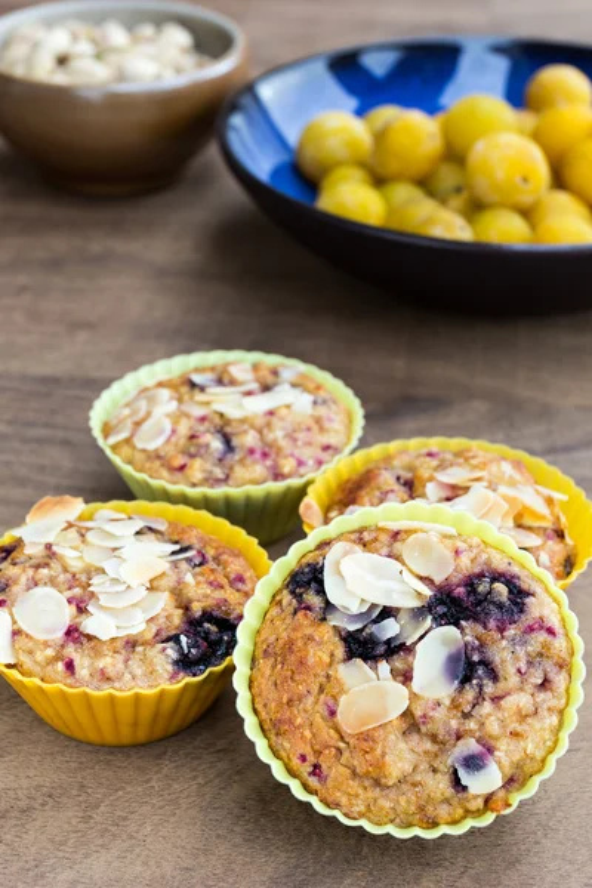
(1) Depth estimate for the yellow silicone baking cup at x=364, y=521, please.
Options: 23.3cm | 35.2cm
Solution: 35.2cm
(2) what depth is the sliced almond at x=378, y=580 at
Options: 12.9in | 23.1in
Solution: 12.9in
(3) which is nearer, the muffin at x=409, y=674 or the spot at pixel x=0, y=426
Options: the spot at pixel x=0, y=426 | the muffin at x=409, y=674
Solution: the muffin at x=409, y=674
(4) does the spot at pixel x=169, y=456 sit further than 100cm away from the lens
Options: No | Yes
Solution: No
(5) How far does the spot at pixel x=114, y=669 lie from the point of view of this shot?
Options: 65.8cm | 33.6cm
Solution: 33.6cm
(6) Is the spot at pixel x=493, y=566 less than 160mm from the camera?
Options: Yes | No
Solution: No
